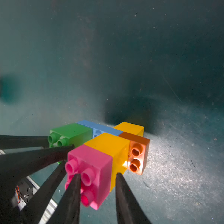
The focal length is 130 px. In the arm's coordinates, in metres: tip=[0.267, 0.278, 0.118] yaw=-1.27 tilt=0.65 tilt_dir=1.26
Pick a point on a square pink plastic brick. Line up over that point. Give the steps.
Square pink plastic brick: at (93, 155)
Where the gripper would land: (95, 181)
Error right in the image ≈ -0.004 m
Error up in the image ≈ 0.016 m
Image right, in the arm's axes = (cos(yaw), sin(yaw)) = (cos(-1.27), sin(-1.27)) = (0.296, -0.955)
Image up, in the arm's axes = (-sin(yaw), cos(yaw)) = (0.955, 0.296)
Move = error right · image right + error up · image up = -0.004 · (0.296, -0.955) + 0.016 · (0.955, 0.296) = (0.014, 0.009) m
Target = tip + move = (0.267, 0.278) + (0.014, 0.009) = (0.281, 0.287) m
Distance to move = √(0.014² + 0.009²) = 0.017 m
Lined up before moving (within 0.02 m)? 0.017 < 0.02, so yes
